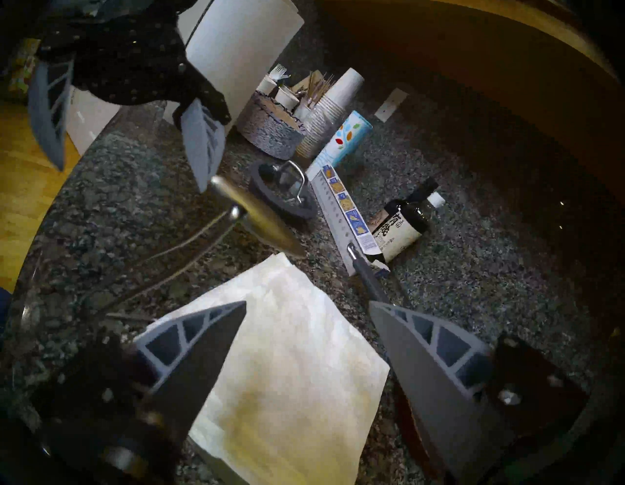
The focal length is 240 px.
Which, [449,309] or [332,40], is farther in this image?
[332,40]

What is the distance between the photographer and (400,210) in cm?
48.7

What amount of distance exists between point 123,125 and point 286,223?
30.9 cm

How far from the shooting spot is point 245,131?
552 mm

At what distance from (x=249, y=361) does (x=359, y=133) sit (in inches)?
22.60

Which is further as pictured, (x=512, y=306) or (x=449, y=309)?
(x=449, y=309)

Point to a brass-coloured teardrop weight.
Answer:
(257, 217)

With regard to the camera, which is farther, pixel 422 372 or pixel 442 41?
pixel 442 41

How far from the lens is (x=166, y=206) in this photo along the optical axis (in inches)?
11.03

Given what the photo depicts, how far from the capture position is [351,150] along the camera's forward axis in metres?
0.61

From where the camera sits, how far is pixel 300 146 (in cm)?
75.3

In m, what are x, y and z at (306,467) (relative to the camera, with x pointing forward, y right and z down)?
(0.137, -0.001, 0.153)

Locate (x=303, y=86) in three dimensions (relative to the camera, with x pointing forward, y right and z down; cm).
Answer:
(95.9, -2.2, -65.7)

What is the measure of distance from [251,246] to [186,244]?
0.295 ft

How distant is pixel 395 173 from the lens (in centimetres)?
65.0

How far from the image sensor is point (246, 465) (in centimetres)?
12.8

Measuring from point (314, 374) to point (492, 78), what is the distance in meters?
0.62

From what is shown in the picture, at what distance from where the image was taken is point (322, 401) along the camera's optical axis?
0.18m
